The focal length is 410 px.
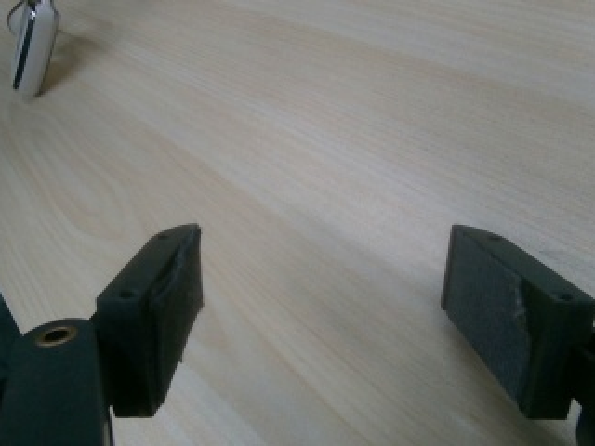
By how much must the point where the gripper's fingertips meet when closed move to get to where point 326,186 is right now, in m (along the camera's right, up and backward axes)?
(0.005, 0.020, -0.039)

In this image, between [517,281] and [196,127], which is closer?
[517,281]

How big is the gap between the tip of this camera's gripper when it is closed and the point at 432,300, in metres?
0.040

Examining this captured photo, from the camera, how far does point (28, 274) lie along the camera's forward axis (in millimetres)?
194

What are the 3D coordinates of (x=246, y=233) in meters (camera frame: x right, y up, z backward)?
(-0.020, -0.004, -0.157)

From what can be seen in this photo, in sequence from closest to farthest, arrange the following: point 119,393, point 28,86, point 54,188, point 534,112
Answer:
point 119,393 → point 534,112 → point 54,188 → point 28,86

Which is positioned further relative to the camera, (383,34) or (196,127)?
(196,127)

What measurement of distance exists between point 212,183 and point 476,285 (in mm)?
119

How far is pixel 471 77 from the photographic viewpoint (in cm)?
14.8

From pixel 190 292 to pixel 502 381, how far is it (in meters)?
0.066

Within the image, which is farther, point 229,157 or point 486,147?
point 229,157

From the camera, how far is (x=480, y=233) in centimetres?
9.0

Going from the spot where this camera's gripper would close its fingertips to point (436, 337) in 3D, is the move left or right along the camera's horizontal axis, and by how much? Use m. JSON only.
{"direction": "right", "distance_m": 0.034}

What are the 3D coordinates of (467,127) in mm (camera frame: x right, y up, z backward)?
(58, 33, -140)

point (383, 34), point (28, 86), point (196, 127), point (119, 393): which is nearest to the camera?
point (119, 393)

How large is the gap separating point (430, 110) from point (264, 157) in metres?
0.067

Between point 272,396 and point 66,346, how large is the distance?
0.081m

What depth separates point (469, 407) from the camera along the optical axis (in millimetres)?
108

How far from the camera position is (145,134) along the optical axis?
204 millimetres

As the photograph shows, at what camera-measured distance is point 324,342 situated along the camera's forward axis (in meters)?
0.129

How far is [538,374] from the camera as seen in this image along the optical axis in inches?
2.70

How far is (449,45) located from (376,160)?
0.056 meters

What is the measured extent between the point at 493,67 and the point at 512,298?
10.5 cm

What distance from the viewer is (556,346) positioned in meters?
0.067

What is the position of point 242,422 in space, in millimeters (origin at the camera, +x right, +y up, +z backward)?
(-18, -64, -128)

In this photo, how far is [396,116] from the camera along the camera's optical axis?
0.153 m

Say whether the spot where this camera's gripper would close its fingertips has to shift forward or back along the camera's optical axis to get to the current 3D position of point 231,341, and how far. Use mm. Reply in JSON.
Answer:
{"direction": "forward", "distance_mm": 28}
